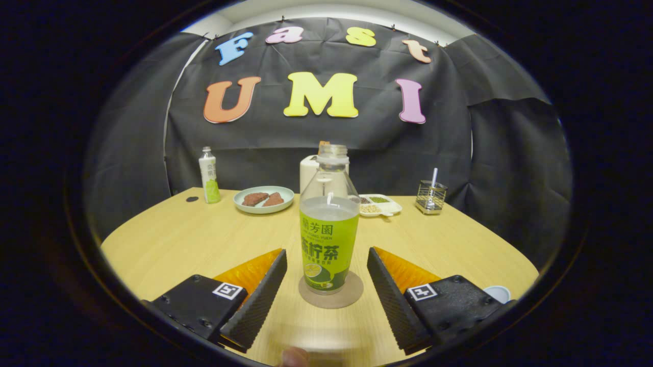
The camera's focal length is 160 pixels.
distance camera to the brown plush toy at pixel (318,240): Not in this picture
camera depth of the spot at pixel (295,146): 68 cm
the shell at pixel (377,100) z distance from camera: Not in the image
